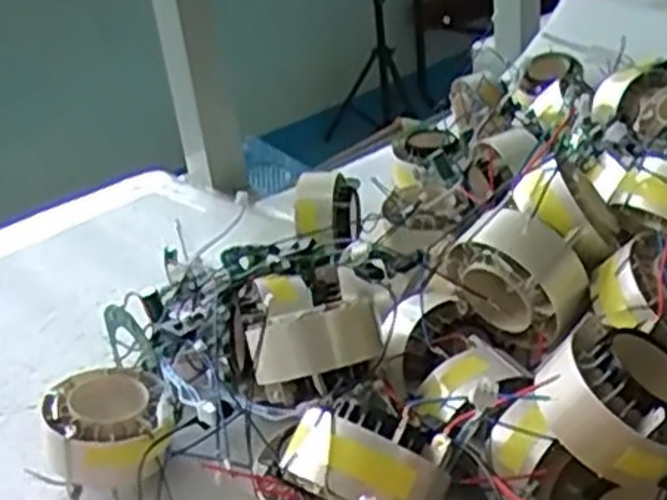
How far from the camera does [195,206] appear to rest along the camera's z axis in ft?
2.495

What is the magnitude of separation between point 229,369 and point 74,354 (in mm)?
116

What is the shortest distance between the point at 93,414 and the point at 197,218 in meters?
0.325

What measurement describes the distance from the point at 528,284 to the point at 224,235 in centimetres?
31.9

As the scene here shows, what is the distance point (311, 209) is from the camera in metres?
0.576

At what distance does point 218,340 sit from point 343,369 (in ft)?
0.429

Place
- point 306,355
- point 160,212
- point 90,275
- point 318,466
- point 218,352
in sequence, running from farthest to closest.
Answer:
point 160,212 → point 90,275 → point 218,352 → point 306,355 → point 318,466

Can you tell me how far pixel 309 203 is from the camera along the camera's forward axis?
57.4cm

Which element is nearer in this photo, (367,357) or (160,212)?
(367,357)

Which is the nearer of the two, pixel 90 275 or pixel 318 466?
pixel 318 466

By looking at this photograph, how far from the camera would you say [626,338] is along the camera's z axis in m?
0.357

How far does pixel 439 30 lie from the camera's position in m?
2.872

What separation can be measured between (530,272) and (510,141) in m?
0.162

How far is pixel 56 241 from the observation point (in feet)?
2.256

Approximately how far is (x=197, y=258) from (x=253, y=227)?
0.059 meters

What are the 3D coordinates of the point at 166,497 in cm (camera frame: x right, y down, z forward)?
(-8.5, 12.5, 43.7)

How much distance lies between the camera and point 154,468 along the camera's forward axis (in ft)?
1.433

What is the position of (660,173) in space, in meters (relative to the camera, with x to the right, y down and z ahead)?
(0.157, -0.037, 0.412)

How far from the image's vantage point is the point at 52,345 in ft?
1.866

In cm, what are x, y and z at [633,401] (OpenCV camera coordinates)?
(11.7, 5.9, 33.3)

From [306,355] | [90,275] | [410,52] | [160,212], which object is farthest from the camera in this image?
[410,52]

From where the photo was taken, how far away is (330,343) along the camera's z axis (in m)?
0.400

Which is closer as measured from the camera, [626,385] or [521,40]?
[626,385]
